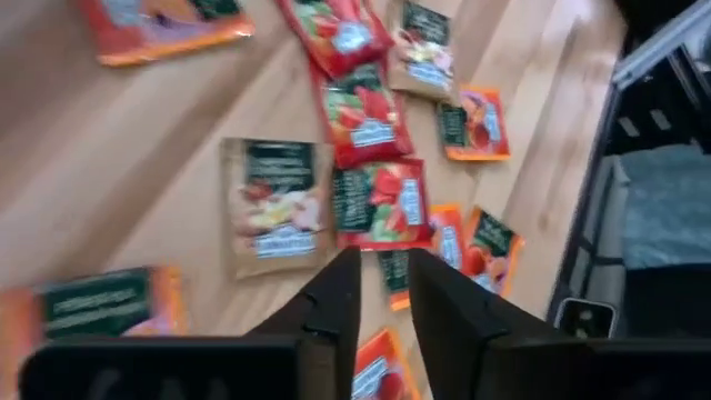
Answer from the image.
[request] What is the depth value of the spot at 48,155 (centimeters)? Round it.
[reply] 16 centimeters
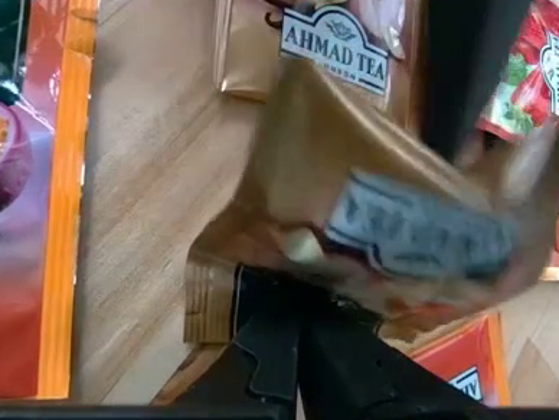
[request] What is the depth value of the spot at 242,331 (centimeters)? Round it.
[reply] 8 centimeters
